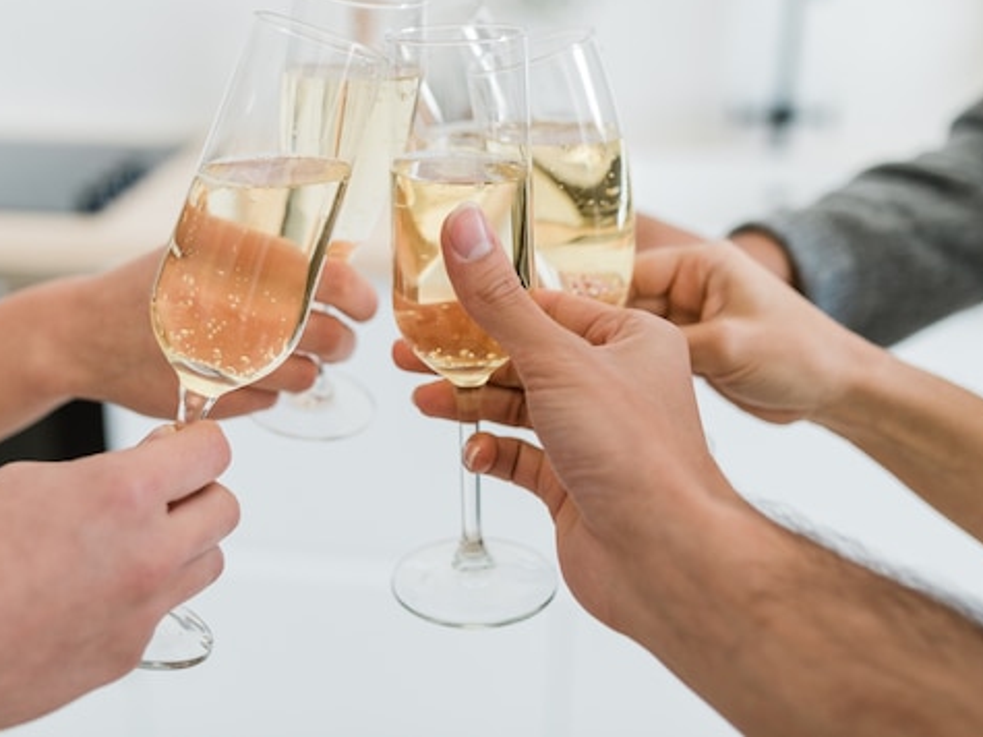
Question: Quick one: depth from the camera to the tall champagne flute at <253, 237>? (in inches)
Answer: Somewhere near 24 in.

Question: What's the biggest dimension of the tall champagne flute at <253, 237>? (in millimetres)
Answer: It's about 215 mm long.

